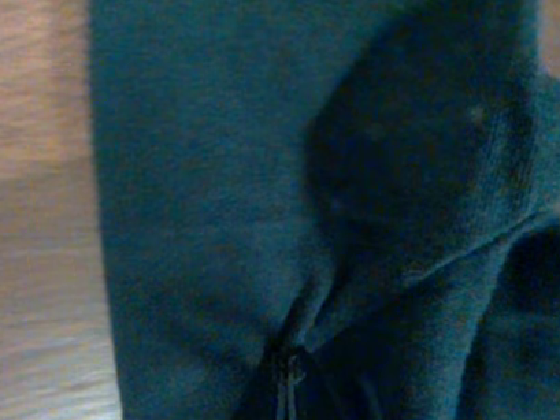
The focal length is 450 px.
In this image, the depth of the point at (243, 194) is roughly 10 centimetres.
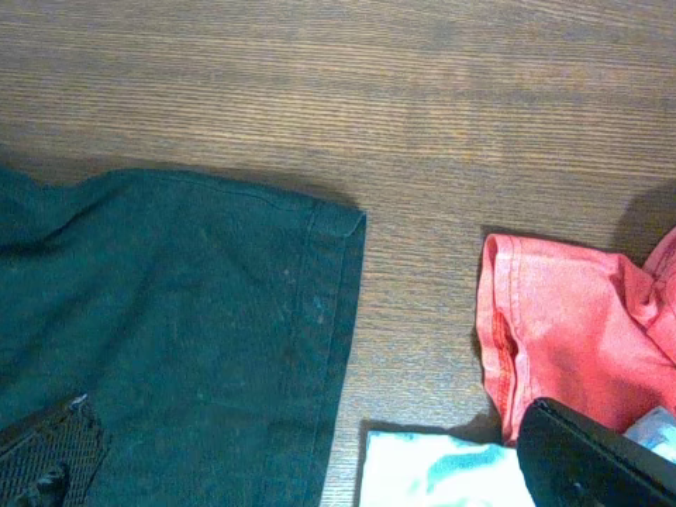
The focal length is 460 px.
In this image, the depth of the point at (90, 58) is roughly 25 centimetres.
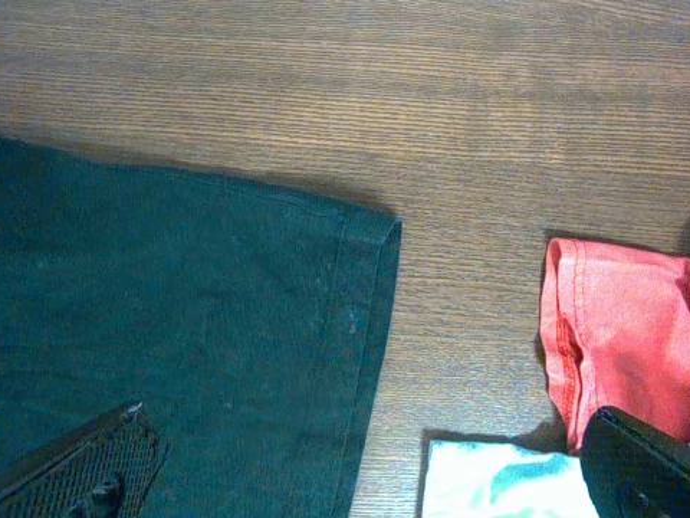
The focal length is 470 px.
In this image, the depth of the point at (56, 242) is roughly 25 centimetres.
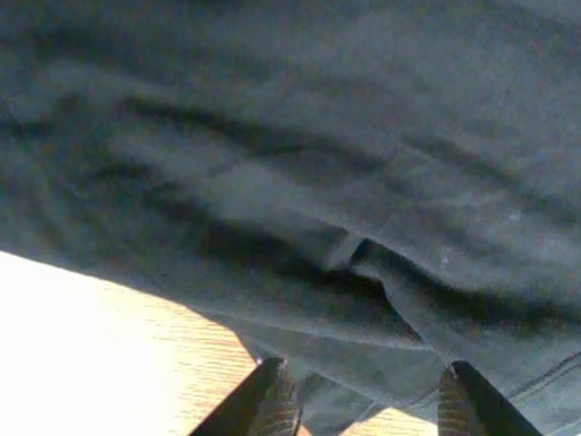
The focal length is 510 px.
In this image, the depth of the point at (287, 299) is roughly 20 centimetres.
